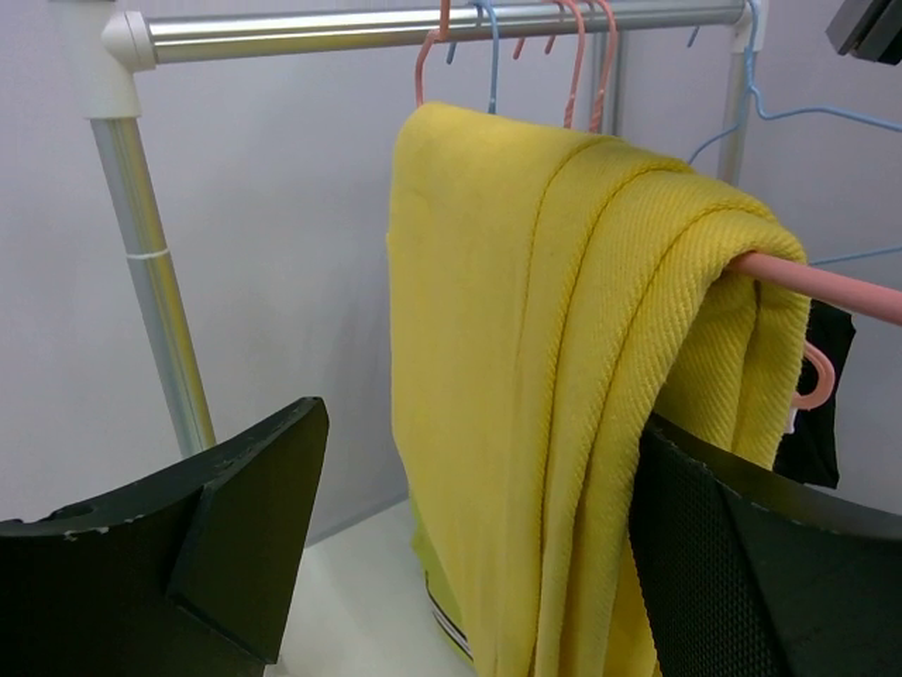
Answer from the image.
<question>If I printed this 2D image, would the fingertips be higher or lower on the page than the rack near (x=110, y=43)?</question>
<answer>Lower.</answer>
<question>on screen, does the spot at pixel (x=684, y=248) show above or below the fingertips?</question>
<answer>Above.</answer>
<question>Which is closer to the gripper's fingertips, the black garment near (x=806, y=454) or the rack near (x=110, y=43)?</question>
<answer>The rack.</answer>
